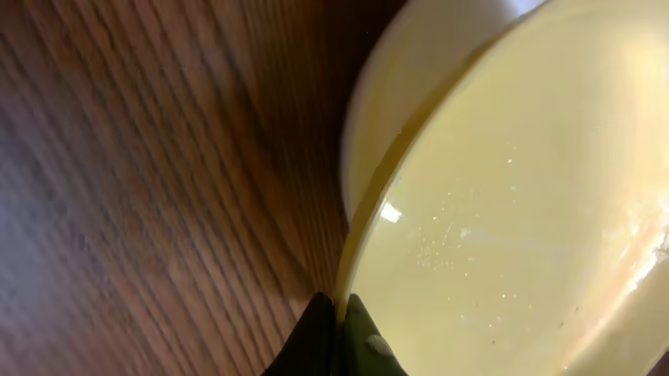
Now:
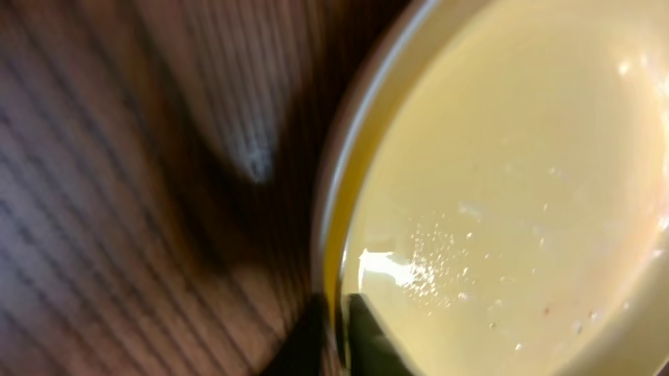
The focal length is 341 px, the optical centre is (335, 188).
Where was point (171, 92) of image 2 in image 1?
[240, 87]
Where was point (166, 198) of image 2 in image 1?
[233, 153]
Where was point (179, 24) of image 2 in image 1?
[246, 48]
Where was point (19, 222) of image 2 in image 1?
[153, 163]
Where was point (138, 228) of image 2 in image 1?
[216, 172]
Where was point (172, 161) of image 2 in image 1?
[238, 129]
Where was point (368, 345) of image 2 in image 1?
on the gripper
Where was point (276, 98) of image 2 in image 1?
[299, 92]
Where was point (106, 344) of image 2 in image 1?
[190, 253]
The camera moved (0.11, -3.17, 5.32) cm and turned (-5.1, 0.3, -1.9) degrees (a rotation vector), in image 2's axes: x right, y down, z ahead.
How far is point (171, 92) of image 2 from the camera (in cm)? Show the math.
Same point in image 1: (240, 87)
Lens distortion: small
Without the rotation = (240, 87) rotated by (5.1, -0.3, 1.9) degrees = (239, 50)
Parallax in x = 239 - 171 = 68 px
Pixels from centre = 239 - 335 = -96 px
Depth = (focal length * move right - pixels from centre * move ahead) / parallax = (341 * 0.11 - (-96) * 5.32) / 68 = (37.51 - (-510.72)) / 68 = 548.23 / 68 = 8.1 cm
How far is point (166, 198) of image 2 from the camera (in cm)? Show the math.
Same point in image 1: (233, 153)
Lens distortion: small
Without the rotation = (233, 153) rotated by (5.1, -0.3, 1.9) degrees = (231, 118)
Parallax in y = 118 - 198 = -80 px
Pixels from centre = 118 - 188 = -70 px
Depth = (focal length * move down - pixels from centre * move ahead) / parallax = (341 * (-3.17) - (-70) * 5.32) / (-80) = (-1080.97 - (-372.4)) / (-80) = -708.57 / (-80) = 8.9 cm
